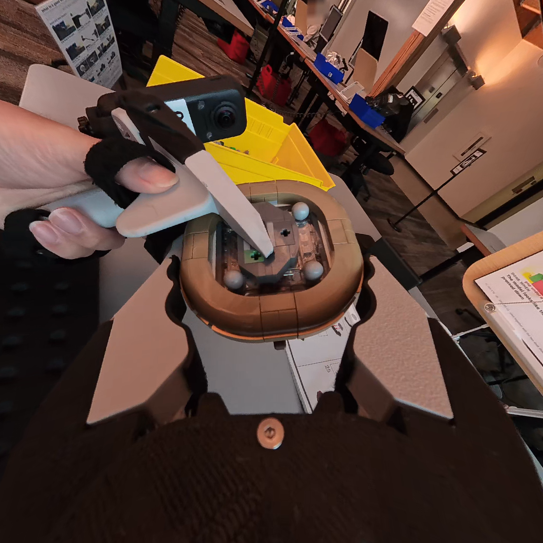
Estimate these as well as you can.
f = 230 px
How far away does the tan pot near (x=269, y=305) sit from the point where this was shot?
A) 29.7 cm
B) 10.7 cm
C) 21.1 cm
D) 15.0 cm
B
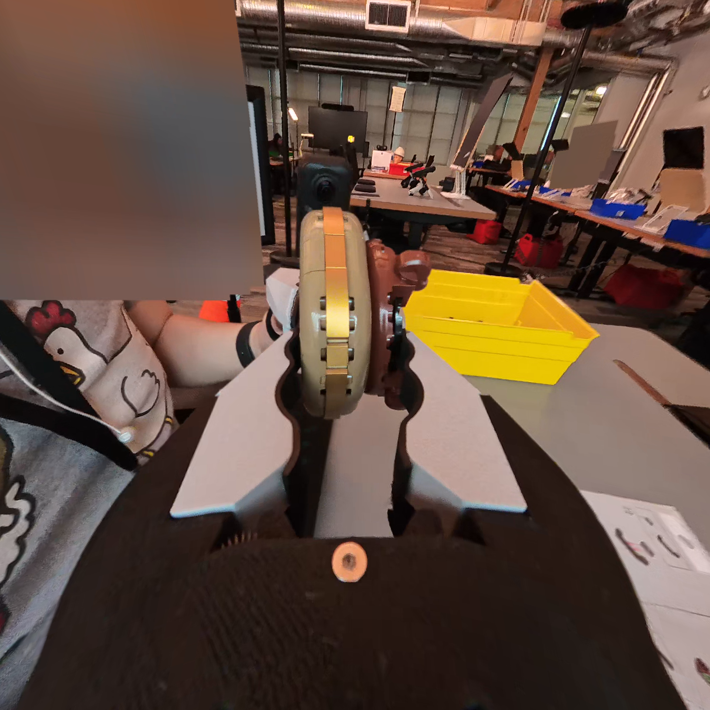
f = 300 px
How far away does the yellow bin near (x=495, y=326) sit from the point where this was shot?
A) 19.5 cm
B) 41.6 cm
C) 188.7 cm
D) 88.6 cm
B
